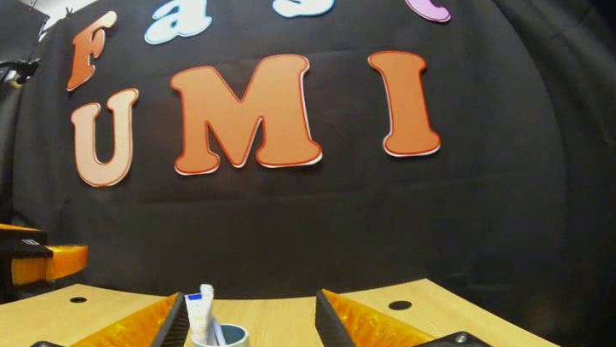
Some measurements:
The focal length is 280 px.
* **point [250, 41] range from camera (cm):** 64.4
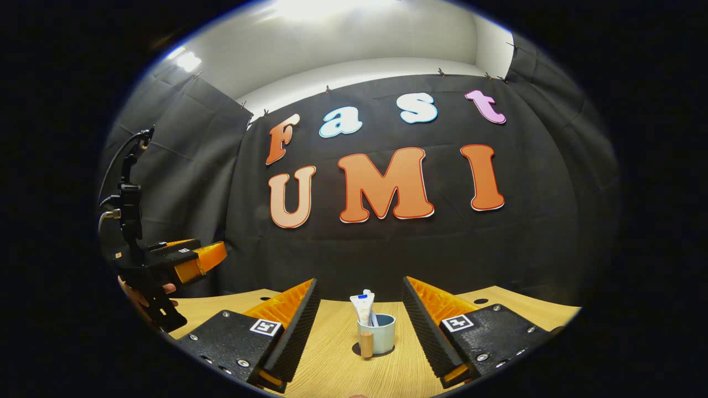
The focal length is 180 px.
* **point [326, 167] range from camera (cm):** 77.2
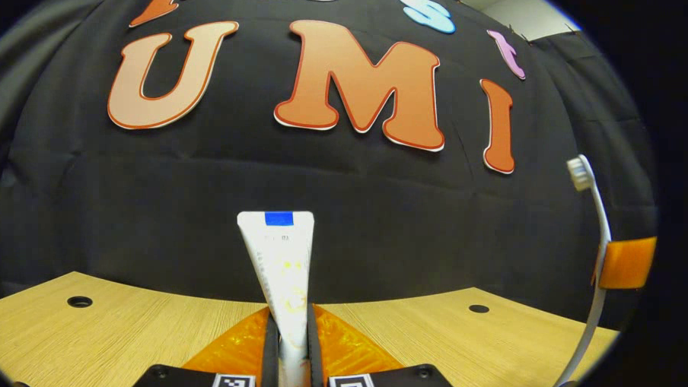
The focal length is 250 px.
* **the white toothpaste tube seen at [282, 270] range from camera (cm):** 11.5
